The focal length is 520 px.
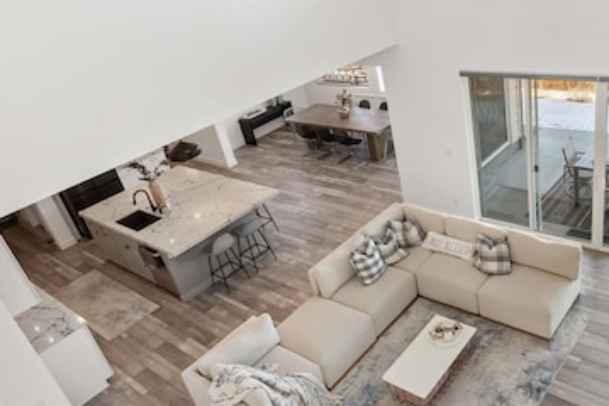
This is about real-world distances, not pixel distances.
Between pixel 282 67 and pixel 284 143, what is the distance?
6807 millimetres

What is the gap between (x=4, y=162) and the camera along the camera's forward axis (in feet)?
13.5

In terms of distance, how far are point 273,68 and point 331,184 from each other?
455 centimetres

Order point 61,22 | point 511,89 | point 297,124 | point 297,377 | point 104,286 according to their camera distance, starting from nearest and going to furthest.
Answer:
point 61,22 → point 297,377 → point 511,89 → point 104,286 → point 297,124

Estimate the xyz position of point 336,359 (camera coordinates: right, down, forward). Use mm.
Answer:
(350, 1591, 5327)

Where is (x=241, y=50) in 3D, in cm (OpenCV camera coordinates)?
(-57, -147, 521)

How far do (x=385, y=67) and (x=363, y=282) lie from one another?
3.18 m

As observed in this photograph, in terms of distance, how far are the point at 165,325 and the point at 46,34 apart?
13.1 ft

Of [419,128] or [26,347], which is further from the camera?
[419,128]

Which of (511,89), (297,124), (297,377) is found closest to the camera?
(297,377)

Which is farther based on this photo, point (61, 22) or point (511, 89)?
point (511, 89)

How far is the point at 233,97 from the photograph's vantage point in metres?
5.26

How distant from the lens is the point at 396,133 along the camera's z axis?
7835 mm

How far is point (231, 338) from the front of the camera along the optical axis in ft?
17.4

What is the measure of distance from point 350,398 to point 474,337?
1.47m

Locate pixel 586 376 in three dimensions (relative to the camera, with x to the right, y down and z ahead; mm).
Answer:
(2700, 1670, 4607)

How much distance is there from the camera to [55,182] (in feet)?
14.3

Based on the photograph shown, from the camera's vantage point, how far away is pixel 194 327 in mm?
6874

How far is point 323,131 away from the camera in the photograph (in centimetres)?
1129

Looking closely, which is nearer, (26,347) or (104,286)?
(26,347)

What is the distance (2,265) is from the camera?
544 cm

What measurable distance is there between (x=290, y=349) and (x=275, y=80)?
2770mm

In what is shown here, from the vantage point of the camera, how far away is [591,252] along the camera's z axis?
625cm
